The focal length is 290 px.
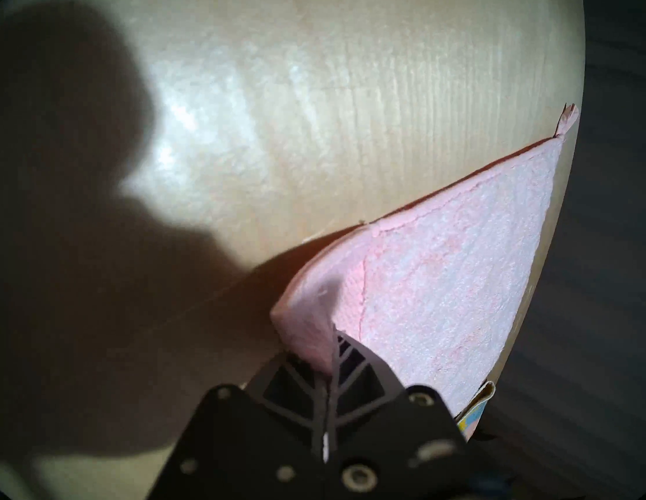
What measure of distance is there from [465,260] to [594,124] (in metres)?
0.89

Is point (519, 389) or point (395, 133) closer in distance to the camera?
point (395, 133)

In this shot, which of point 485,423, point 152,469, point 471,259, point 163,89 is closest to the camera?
point 163,89

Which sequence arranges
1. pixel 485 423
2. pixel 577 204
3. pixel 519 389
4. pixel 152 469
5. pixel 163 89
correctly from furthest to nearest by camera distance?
1. pixel 485 423
2. pixel 519 389
3. pixel 577 204
4. pixel 152 469
5. pixel 163 89

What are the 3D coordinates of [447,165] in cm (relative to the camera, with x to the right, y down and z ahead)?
(6.0, -4.1, 13.3)

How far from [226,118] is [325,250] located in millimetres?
52

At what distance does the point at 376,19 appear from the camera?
8.1cm

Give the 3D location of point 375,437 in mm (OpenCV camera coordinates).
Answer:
(12, 42, 59)

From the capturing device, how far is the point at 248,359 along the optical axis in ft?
0.32

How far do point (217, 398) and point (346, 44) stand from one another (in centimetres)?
10.7

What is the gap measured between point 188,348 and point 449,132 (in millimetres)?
136

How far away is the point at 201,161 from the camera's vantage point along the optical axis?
0.220 feet

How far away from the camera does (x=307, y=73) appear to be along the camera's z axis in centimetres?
7.5

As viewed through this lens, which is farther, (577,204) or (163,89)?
(577,204)

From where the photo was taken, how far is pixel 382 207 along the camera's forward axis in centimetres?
11.4

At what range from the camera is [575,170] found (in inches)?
28.44

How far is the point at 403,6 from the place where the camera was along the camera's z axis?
0.279ft

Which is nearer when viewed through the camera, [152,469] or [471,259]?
[152,469]

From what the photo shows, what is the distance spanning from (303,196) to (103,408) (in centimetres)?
8.7

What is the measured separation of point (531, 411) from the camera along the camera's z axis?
1032mm

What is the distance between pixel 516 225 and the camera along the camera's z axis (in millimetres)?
228

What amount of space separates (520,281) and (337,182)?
1.048ft

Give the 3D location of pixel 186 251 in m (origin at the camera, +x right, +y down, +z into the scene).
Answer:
(-0.035, 0.000, 0.072)
